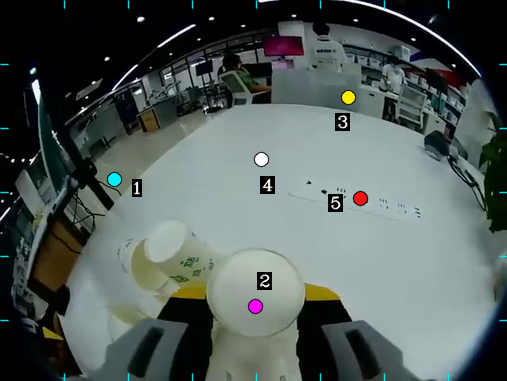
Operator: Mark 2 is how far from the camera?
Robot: 7.0 centimeters
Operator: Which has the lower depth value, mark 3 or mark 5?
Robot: mark 5
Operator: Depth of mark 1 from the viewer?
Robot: 215.8 centimeters
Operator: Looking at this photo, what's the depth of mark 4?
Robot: 36.6 centimeters
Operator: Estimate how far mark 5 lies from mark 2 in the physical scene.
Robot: 26.1 centimeters
